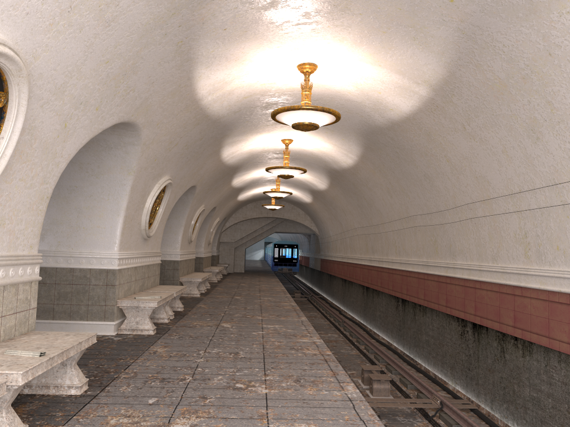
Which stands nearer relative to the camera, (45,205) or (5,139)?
(5,139)

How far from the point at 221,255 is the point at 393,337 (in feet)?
52.8

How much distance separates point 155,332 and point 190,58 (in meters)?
4.18

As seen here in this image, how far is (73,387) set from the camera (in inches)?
172

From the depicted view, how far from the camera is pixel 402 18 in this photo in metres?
5.35

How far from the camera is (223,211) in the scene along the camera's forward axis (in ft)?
69.7

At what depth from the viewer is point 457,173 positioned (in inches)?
304

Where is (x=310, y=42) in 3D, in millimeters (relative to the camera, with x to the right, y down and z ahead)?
(331, -2191, 6318)

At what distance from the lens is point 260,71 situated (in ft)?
23.4

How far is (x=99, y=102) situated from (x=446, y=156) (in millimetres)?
5234

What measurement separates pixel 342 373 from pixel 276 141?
756cm

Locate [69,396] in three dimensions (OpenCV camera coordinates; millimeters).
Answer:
(-1893, 1605, 4332)

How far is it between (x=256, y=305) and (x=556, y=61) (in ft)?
28.6

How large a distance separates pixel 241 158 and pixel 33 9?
32.1 feet

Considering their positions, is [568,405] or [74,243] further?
[74,243]

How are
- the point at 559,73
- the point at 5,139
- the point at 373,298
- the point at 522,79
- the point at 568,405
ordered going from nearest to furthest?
1. the point at 5,139
2. the point at 559,73
3. the point at 522,79
4. the point at 568,405
5. the point at 373,298

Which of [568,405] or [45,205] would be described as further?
[568,405]

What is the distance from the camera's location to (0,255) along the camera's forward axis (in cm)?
400

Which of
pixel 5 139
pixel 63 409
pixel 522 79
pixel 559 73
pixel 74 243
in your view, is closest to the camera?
pixel 5 139

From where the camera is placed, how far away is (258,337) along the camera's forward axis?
24.8 feet

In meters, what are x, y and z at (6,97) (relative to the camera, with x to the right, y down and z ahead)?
(-1.98, -0.83, 3.51)

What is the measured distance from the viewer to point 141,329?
7.46 m

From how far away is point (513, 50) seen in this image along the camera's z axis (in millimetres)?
4875
